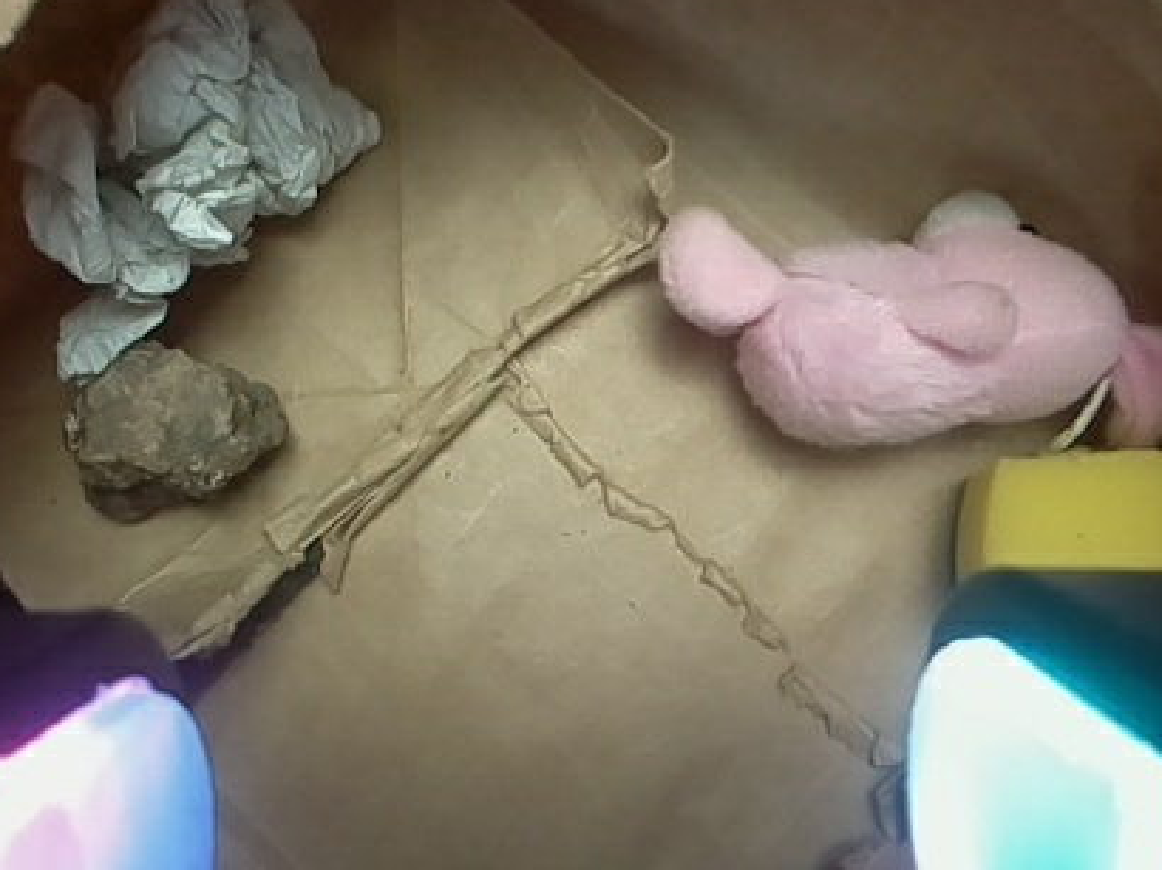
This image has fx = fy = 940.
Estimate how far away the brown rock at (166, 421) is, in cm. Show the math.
Real span ≈ 2.8 cm
Opposite edges: (124, 355), (213, 496)
Span in the image = √((213 - 124)² + (496 - 355)²) = 167 px
Distance from the camera = focal length · real span / span in the image = 940 · 2.8 / 167 = 15.8 cm
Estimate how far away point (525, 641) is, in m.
0.173
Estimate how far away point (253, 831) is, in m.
0.168
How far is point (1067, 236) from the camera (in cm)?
16.4
